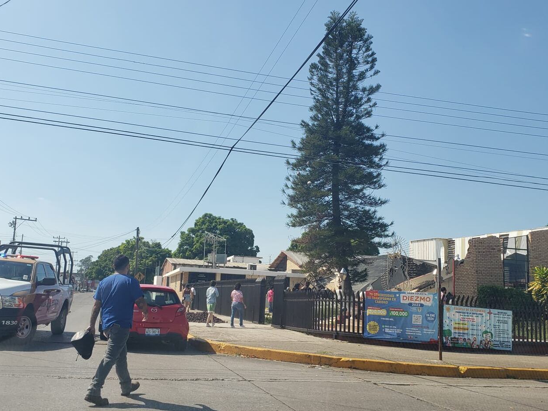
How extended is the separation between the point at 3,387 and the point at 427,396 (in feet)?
19.3

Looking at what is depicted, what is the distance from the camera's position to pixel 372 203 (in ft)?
105

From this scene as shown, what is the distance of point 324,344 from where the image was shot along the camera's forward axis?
1266cm

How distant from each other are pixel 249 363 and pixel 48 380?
4095 millimetres

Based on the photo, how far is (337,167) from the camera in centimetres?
3167

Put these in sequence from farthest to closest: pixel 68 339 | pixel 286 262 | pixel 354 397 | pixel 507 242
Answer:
pixel 286 262
pixel 507 242
pixel 68 339
pixel 354 397

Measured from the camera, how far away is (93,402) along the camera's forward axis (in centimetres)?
578

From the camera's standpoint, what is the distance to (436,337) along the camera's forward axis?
42.5 ft

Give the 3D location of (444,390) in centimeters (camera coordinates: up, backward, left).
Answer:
(-301, -840, -278)

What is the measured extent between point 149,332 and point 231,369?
2.70 metres

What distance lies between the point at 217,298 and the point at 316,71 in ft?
52.8

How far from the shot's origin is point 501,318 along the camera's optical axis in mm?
13588

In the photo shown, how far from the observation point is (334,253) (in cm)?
3151

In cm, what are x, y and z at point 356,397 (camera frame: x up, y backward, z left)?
(-271, -726, -117)

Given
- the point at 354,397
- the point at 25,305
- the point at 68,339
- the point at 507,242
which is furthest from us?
the point at 507,242

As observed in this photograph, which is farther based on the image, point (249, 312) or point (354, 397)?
point (249, 312)

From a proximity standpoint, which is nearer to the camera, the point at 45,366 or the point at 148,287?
the point at 45,366

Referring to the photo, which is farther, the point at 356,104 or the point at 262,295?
the point at 356,104

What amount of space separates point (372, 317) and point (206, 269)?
31517 mm

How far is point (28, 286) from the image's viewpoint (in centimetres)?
1095

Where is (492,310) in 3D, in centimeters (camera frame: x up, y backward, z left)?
(-275, -1349, -570)

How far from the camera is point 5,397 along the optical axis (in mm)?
5971

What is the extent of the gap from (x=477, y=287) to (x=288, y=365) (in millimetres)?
17098
